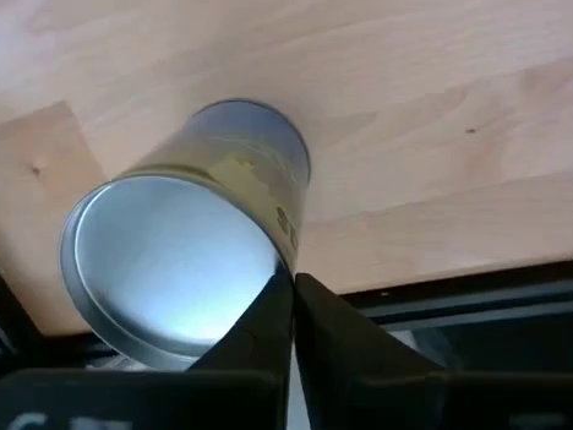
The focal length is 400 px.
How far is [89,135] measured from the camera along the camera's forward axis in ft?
0.665

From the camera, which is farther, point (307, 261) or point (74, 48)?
point (307, 261)

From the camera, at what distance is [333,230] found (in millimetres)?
218

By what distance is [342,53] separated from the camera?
17.2cm

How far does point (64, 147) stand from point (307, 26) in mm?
143

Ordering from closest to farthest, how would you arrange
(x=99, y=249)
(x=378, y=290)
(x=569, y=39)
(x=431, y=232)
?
(x=99, y=249), (x=569, y=39), (x=431, y=232), (x=378, y=290)

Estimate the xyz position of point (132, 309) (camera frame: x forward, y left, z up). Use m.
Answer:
(0.121, 0.049, -0.030)

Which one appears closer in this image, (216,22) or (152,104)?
(216,22)

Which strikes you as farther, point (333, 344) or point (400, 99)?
point (400, 99)

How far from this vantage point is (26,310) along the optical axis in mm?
279

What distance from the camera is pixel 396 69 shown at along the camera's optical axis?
0.174 meters

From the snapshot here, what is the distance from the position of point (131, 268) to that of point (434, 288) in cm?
17.5

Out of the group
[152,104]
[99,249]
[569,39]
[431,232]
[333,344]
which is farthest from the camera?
[431,232]

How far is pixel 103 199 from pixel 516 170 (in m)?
0.179

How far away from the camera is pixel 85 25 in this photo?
17.6 cm

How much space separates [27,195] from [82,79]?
0.087m

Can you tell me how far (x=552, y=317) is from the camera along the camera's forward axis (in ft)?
0.739

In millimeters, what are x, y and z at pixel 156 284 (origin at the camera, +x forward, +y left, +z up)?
(118, 40, -21)

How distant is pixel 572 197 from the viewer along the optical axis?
0.643 ft

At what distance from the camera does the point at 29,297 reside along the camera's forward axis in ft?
0.890

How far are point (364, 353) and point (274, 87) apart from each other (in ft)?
0.471

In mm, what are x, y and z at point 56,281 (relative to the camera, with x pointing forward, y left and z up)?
(259, 158, -46)

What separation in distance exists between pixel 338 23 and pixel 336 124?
0.043m
